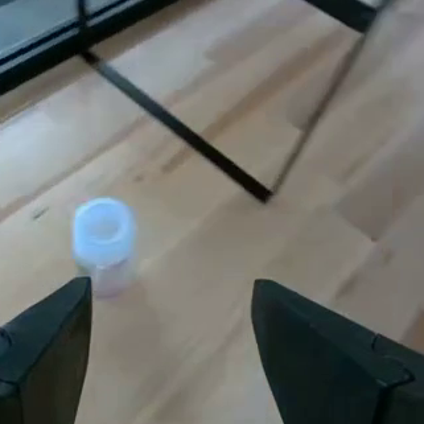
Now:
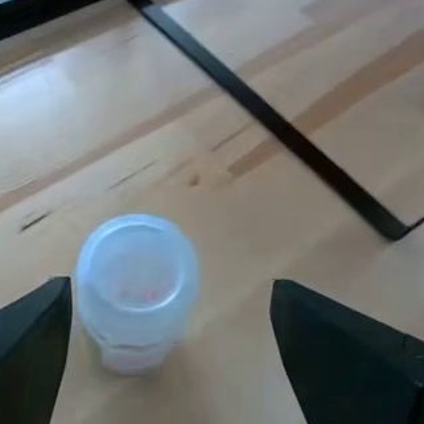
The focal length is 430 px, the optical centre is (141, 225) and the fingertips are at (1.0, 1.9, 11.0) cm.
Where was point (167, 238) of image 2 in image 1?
[117, 209]
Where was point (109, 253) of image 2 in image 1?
[85, 220]
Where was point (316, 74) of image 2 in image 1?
[215, 100]
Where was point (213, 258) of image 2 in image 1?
[154, 224]
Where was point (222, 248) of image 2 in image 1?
[160, 218]
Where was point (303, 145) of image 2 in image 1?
[207, 148]
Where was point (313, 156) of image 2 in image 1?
[214, 155]
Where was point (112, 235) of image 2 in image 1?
[87, 210]
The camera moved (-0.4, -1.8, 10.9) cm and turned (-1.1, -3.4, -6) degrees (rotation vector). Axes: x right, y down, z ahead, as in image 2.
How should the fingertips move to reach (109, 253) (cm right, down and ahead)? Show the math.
Match in image 1: (85, 220)
Lens distortion: small
Corrected for the turn = (85, 220) rotated by (1.1, 3.4, 6) degrees = (112, 207)
Disparity in y = 207 - 253 = -46 px
Pixels from centre = 207 - 225 = -18 px
Depth = (focal length * move down - pixels from centre * move ahead) / disparity = (430 * (-1.8) - (-18) * 10.9) / (-46) = (-774 - (-196.2)) / (-46) = -577.8 / (-46) = 12.6 cm
Right of the camera = (x - centre x) * depth / focal length = (109 - 141) * 12.6 / 430 = -0.9 cm
Down from the camera = (y - centre y) * depth / focal length = (253 - 225) * 12.6 / 430 = 0.8 cm
Offset = (right, down, depth) - fingertips = (-0.9, 0.8, 12.6) - (1.0, 1.9, 11.0) = (-1.9, -1.1, 1.6) cm
Between the fingers? no
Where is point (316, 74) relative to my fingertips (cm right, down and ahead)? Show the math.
Match in image 1: (215, 100)
Lens distortion: small
Corrected for the turn = (215, 100) rotated by (1.1, 3.4, 6) degrees = (255, 99)
Disparity in x = 255 - 316 = -61 px
Pixels from centre = 255 - 141 = 114 px
Depth = (focal length * move right - pixels from centre * move ahead) / disparity = (430 * (-0.4) - 114 * 10.9) / (-61) = (-172 - 1242.6) / (-61) = -1414.6 / (-61) = 23.2 cm
Right of the camera = (x - centre x) * depth / focal length = (316 - 141) * 23.2 / 430 = 9.4 cm
Down from the camera = (y - centre y) * depth / focal length = (74 - 225) * 23.2 / 430 = -8.1 cm
Offset = (right, down, depth) - fingertips = (9.4, -8.1, 23.2) - (1.0, 1.9, 11.0) = (8.4, -10.0, 12.2) cm
Between the fingers? no
